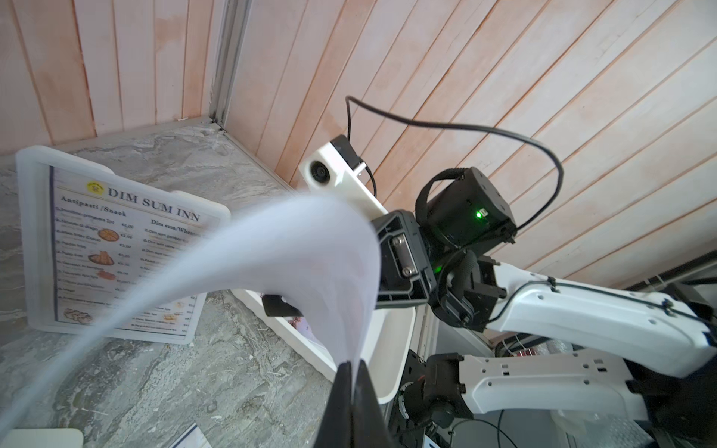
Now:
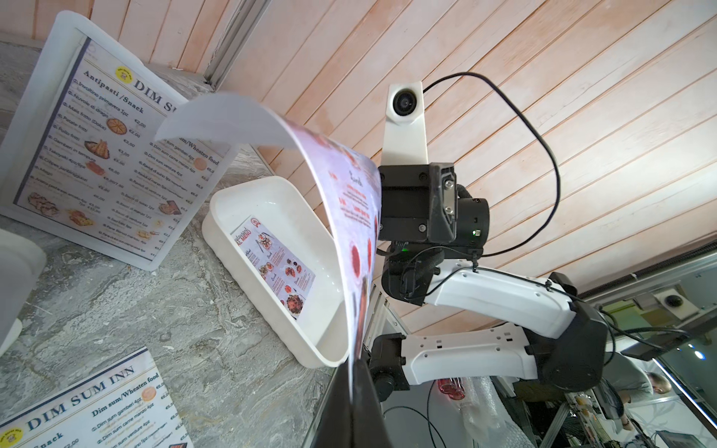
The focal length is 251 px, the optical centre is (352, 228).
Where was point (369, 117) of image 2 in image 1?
[378, 107]
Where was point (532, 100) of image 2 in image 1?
[584, 25]
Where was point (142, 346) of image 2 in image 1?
[192, 423]
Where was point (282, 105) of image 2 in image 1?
[286, 120]
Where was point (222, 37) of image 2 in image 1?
[213, 72]
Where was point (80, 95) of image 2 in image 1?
[67, 219]
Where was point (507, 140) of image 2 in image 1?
[556, 87]
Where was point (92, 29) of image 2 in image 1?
[52, 157]
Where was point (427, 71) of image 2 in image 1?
[434, 33]
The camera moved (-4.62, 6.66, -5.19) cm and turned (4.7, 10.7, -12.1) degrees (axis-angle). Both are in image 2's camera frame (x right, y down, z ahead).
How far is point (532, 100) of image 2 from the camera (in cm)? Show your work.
In image 1: (584, 25)
Lens distortion: small, but non-square pixels can throw off triangulation
Depth ≈ 54.5 cm
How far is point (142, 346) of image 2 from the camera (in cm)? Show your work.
In image 1: (192, 423)
Lens distortion: small, but non-square pixels can throw off triangulation
Depth ≈ 30.3 cm
